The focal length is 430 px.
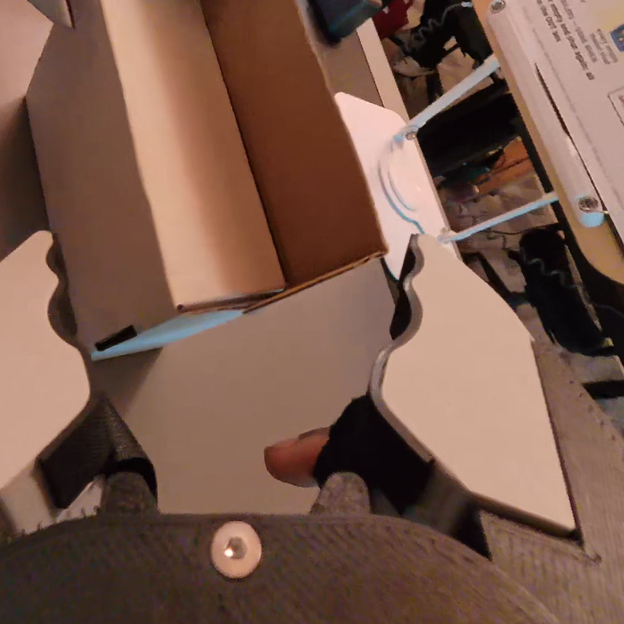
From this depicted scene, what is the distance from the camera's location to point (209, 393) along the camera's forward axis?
0.26 m

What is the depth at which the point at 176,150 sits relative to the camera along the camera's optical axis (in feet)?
0.48

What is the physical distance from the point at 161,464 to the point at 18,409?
0.576 ft

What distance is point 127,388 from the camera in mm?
219

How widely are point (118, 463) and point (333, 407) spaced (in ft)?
0.56

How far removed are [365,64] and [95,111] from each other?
19.52 inches

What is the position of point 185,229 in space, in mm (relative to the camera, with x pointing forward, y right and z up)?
(141, -46, 29)

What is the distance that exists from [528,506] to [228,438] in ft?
0.70

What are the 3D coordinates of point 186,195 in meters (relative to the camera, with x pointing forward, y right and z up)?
(0.145, -0.047, 0.042)

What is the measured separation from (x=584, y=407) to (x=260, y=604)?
0.06 m

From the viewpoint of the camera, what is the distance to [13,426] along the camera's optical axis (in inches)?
2.46

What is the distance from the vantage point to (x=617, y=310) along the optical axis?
1.47 m

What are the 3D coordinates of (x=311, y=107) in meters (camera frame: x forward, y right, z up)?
(0.143, -0.002, 0.072)

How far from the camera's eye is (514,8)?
385 millimetres

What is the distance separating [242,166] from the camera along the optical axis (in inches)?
6.59

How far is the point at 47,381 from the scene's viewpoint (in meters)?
0.07

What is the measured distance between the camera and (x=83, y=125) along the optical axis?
0.16 m
